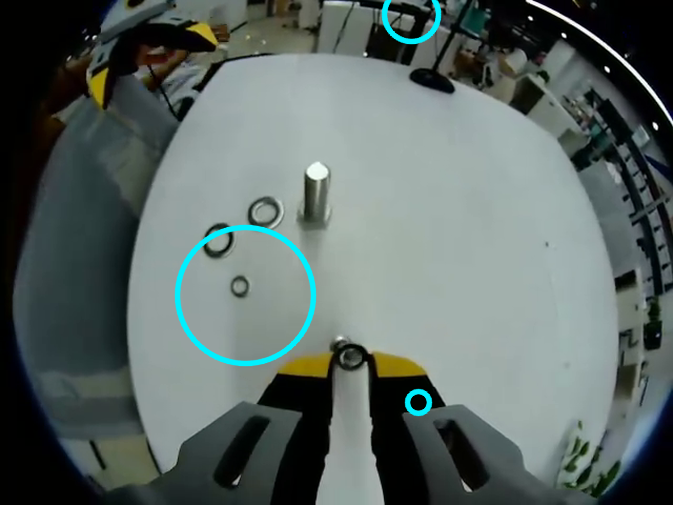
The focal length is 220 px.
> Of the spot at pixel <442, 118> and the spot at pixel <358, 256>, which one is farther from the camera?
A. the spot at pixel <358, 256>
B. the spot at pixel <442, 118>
B
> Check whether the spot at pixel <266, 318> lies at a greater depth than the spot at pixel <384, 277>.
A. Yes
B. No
B
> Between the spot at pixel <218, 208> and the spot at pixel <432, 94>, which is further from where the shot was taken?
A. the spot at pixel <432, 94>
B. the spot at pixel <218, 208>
A
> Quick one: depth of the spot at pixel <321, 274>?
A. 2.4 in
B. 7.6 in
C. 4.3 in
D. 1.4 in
B
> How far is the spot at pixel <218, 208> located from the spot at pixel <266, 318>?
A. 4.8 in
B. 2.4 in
A
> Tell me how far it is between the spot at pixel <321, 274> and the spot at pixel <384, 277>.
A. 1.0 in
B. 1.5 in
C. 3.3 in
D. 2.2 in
D
